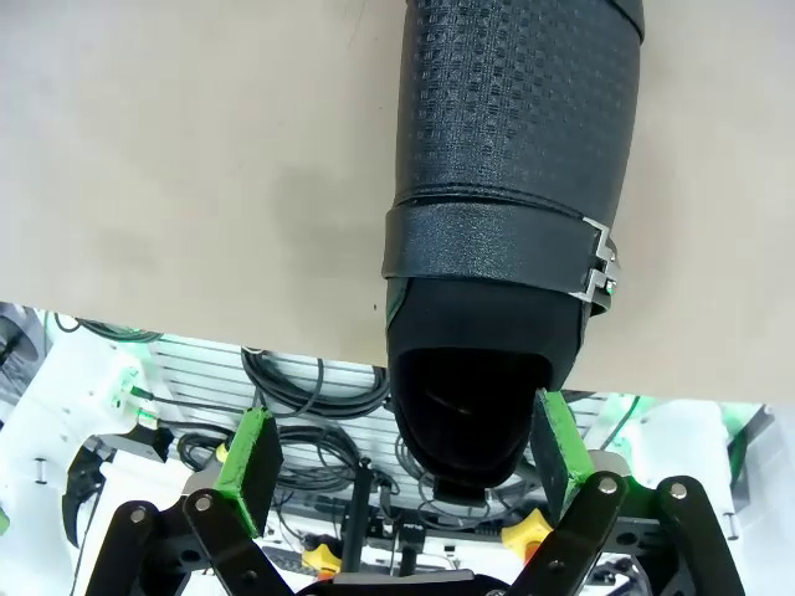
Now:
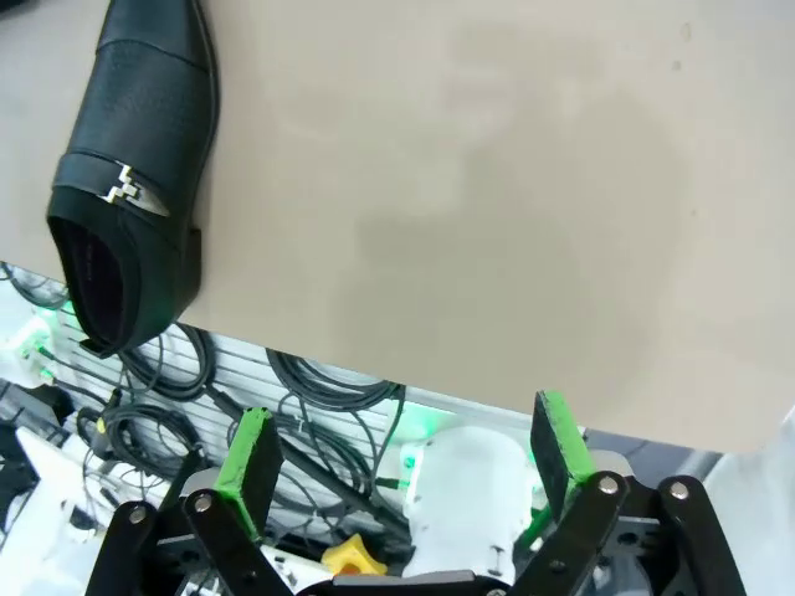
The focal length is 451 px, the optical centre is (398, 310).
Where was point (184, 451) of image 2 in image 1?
[339, 463]
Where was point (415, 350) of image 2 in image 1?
[754, 371]
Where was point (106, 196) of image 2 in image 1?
[581, 291]
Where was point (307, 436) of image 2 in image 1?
hidden
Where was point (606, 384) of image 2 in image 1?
out of view
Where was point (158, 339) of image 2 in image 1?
[316, 359]
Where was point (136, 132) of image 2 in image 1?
[603, 158]
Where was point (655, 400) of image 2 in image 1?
out of view
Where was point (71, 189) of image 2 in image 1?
[509, 284]
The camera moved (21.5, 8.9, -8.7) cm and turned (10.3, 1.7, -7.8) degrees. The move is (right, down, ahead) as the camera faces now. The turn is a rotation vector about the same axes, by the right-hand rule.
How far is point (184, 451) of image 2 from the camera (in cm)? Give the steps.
In image 1: (339, 463)
Lens distortion: too large to triangulate
Depth by eye ≈ 70.4 cm
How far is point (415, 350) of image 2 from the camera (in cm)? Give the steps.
In image 1: (754, 371)
Lens distortion: too large to triangulate
Depth by eye ≈ 31.9 cm
